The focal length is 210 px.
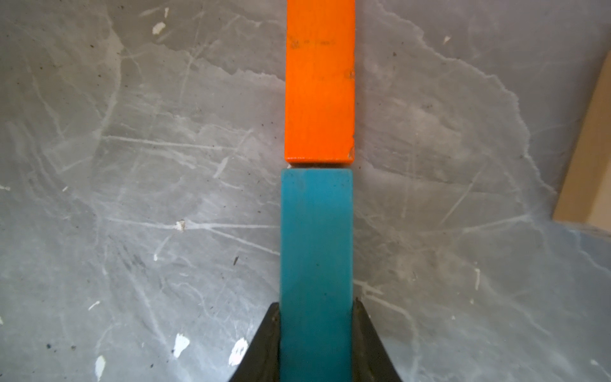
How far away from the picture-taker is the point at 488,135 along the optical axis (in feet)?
0.318

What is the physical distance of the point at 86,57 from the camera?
0.365ft

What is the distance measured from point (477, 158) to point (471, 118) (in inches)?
0.67

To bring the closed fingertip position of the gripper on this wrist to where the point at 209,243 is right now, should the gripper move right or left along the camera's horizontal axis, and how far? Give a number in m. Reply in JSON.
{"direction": "left", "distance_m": 0.050}

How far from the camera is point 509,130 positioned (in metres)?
0.096

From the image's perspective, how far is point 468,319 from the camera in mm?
95

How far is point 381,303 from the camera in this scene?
0.320 ft

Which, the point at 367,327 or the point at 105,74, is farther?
the point at 105,74

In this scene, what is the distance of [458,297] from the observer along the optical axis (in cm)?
9.5

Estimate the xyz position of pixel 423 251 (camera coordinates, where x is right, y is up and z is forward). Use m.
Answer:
(0.051, -0.025, 0.097)

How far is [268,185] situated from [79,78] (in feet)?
0.370

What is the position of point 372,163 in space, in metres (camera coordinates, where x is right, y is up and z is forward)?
(0.029, 0.012, 0.100)

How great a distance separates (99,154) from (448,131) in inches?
6.74

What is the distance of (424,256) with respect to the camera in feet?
0.317

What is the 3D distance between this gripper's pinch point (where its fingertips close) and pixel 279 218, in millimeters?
43

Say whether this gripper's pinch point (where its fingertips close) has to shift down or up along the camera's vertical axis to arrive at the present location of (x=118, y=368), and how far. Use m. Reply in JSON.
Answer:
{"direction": "down", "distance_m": 0.029}

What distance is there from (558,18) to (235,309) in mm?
194

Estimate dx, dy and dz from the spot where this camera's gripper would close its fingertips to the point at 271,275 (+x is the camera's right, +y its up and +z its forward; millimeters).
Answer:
(-20, 14, 6)

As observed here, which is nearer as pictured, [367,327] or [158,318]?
[367,327]

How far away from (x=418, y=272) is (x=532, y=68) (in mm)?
100

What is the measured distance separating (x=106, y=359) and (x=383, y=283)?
139 mm

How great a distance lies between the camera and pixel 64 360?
0.107 metres

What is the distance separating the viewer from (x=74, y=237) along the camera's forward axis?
0.108 meters

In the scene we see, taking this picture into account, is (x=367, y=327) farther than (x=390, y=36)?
No

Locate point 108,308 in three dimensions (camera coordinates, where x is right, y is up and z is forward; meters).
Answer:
(-0.100, -0.054, 0.106)
